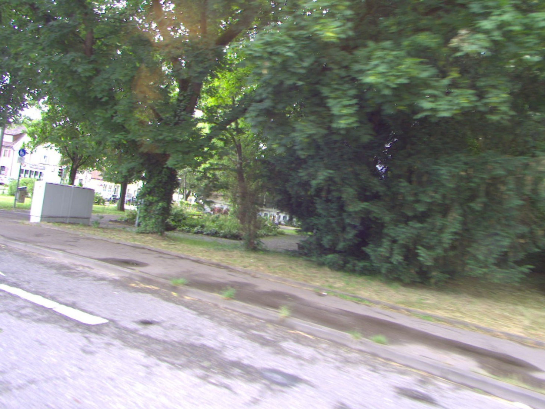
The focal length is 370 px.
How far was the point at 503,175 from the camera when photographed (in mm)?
5665

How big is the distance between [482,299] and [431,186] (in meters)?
2.77

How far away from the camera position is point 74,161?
33672mm

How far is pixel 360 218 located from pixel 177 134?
5386 millimetres

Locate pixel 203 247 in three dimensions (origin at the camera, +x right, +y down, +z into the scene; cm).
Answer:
(-221, 132, 1169)

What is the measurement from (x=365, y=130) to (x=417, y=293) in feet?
12.1

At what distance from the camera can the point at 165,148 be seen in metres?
12.1

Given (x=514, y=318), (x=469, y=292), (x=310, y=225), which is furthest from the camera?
(x=310, y=225)

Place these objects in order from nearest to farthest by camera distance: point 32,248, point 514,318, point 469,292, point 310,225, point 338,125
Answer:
point 338,125 < point 514,318 < point 32,248 < point 469,292 < point 310,225

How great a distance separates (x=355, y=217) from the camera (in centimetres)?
755

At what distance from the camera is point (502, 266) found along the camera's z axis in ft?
24.8

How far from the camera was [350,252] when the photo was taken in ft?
34.3

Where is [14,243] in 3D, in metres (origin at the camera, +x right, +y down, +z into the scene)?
(-5.48, 0.79, 7.84)

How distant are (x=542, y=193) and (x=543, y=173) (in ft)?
1.64

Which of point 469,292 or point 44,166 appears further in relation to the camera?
point 44,166

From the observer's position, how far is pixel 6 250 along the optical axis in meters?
7.47

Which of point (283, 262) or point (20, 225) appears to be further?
point (20, 225)

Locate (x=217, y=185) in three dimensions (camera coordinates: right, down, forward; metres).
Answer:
(-1.70, -0.57, 11.29)

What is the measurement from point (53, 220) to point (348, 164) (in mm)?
10147

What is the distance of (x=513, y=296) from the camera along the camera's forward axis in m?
7.93

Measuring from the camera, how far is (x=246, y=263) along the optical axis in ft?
29.1

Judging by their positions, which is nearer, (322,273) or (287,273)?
(287,273)

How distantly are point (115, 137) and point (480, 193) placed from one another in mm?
8823
